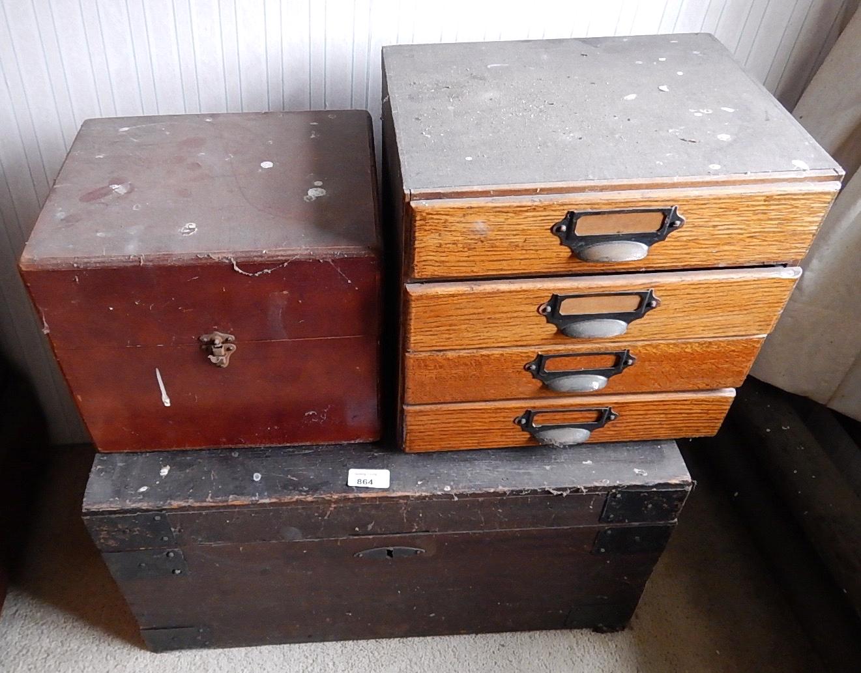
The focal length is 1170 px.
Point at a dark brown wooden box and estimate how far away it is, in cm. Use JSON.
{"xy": [380, 541], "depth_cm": 123.4}
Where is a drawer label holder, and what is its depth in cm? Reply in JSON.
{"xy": [614, 240], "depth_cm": 100.3}
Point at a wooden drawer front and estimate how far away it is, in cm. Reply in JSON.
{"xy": [684, 247], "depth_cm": 101.9}
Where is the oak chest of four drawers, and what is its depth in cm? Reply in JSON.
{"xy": [586, 234], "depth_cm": 100.0}
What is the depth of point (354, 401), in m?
1.172
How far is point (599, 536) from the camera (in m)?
1.255
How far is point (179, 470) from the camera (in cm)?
120.0
